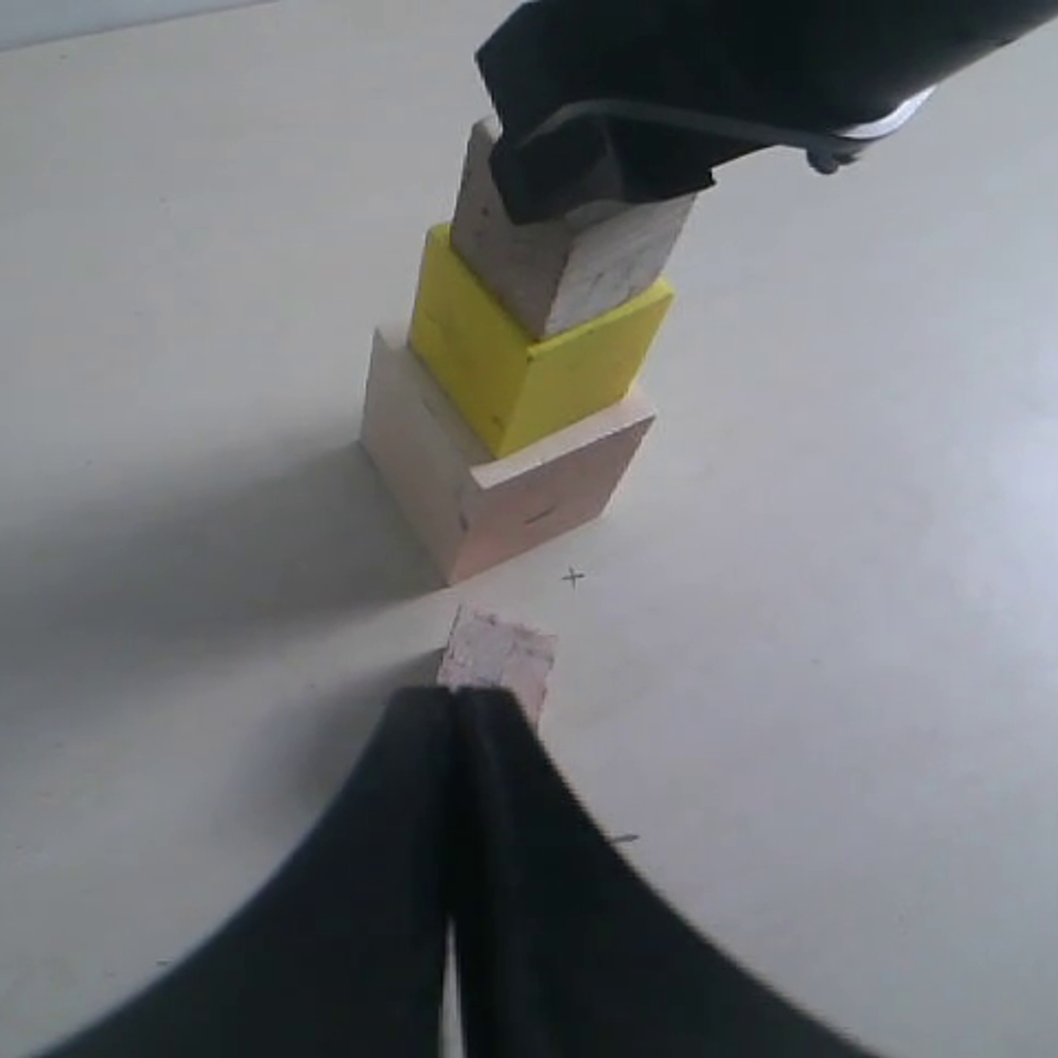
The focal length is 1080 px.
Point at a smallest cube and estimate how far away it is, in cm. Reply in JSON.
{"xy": [497, 657], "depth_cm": 38.7}
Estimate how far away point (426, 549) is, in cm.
45.1
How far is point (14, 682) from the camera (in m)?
0.399
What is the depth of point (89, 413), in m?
0.462
